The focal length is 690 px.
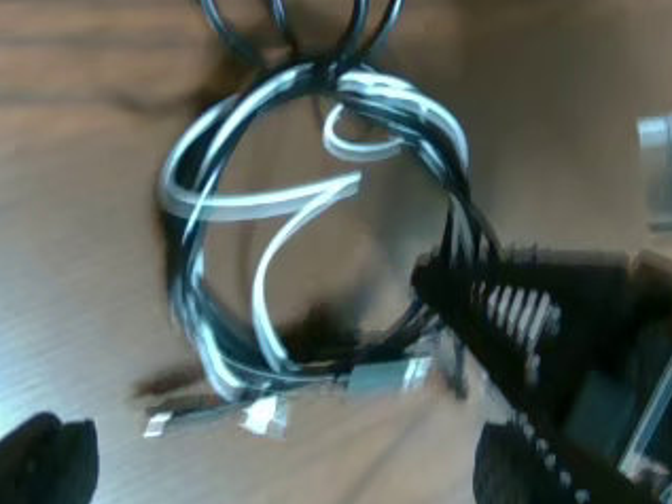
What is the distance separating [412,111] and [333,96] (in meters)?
0.033

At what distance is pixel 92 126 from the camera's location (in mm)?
213

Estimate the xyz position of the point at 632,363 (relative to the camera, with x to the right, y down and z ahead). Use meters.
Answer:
(0.093, 0.035, 0.225)

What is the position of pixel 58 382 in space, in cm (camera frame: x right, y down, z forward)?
(-9.3, 4.3, 22.6)

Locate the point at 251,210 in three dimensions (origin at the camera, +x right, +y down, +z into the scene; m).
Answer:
(-0.033, -0.016, 0.262)

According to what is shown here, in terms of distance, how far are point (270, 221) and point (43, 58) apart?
10.6cm

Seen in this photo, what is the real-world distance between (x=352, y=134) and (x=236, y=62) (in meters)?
0.065

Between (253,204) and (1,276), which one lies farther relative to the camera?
(253,204)

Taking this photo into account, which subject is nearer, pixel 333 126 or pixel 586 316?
pixel 586 316

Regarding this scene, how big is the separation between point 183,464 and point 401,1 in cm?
20.1

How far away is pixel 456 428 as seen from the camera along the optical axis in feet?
1.298

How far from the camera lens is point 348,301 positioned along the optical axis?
312 millimetres

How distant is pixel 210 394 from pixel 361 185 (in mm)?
108

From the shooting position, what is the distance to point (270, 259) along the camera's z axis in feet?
0.906

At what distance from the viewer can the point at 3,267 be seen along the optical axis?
0.205m

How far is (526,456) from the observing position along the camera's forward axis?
9.3cm

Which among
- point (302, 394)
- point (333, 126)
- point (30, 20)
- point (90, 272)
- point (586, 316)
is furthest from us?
point (302, 394)

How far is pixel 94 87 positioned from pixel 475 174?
20.5 cm

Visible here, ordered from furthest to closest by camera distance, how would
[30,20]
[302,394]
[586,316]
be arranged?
1. [302,394]
2. [586,316]
3. [30,20]

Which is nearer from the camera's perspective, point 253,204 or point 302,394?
point 253,204

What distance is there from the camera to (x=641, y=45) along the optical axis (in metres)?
0.442

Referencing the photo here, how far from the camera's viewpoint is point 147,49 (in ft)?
0.722

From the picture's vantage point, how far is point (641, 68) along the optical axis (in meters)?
0.448
